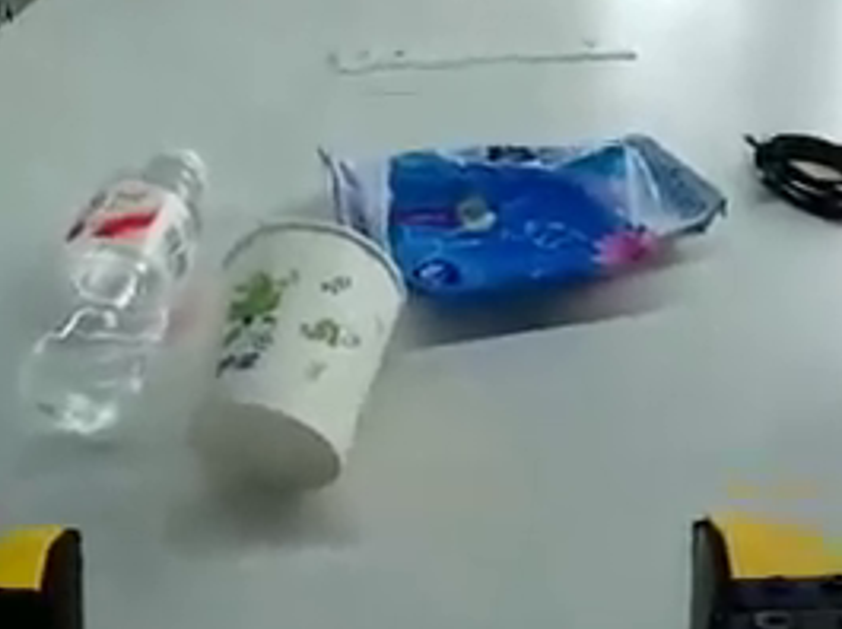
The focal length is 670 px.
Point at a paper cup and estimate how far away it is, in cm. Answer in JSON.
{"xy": [293, 344], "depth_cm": 21.2}
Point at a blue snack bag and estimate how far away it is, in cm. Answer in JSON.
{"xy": [535, 211], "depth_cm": 32.1}
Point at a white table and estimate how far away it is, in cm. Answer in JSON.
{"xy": [462, 535], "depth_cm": 21.3}
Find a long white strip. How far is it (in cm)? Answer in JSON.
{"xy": [475, 58], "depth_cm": 58.8}
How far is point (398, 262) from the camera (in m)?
0.295
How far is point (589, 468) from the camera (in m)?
0.233
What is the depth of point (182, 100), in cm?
53.2
